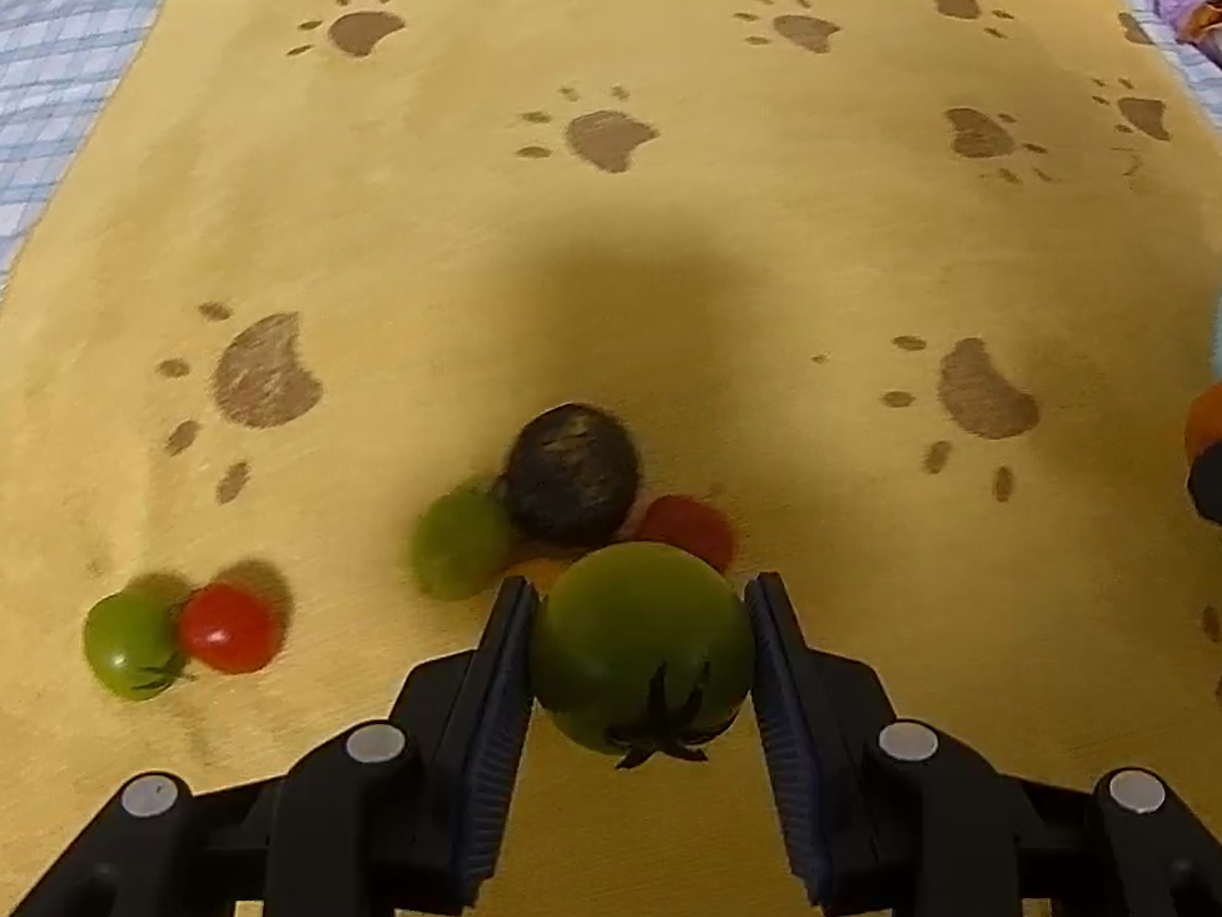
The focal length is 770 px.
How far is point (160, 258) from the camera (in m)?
0.25
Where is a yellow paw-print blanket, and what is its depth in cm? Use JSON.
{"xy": [651, 176], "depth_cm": 30.9}
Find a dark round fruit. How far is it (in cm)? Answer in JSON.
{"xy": [572, 470], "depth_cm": 21.2}
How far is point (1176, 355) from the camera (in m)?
0.28
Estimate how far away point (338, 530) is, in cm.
20.8
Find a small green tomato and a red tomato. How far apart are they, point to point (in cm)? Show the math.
Small green tomato: at (460, 541), depth ≈ 19.7 cm
Red tomato: at (689, 526), depth ≈ 20.8 cm
Difference in the image plane ≈ 6.1 cm
Depth difference = 20.8 - 19.7 = 1.1 cm
Distance = √(difference in the image plane² + depth difference²) = √(6.1² + 1.1²) = 6.2 cm
